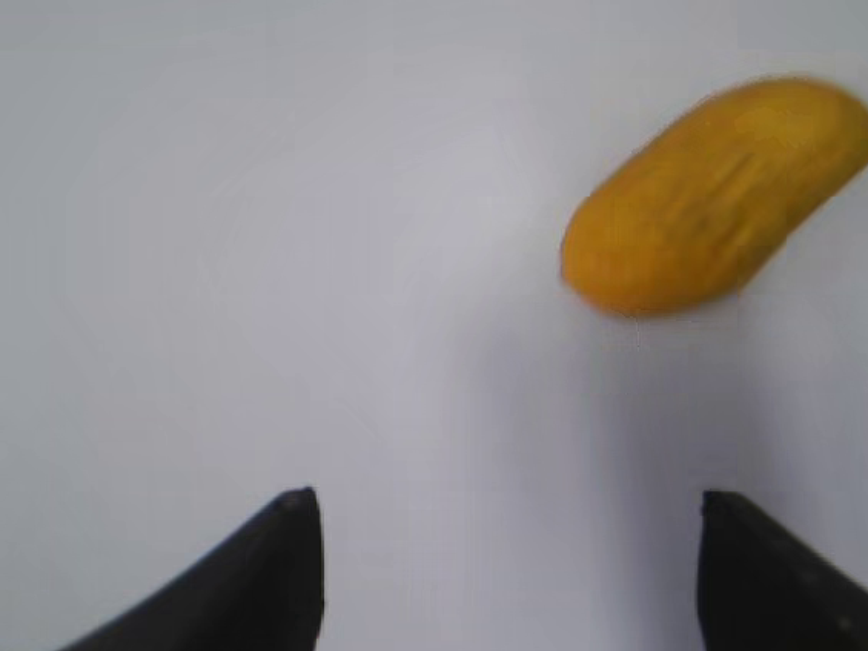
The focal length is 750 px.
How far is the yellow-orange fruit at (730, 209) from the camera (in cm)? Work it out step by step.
True size ≈ 5.3 cm
Edge pixels: (661, 133), (772, 255)
Size in the image = √((772 - 661)² + (255 - 133)²) = 165 px
Distance from the camera = focal length × true size / size in the image = 750 × 5.3 / 165 = 24.1 cm
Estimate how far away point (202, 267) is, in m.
0.31
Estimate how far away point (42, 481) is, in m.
0.33
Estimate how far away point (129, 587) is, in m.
0.34
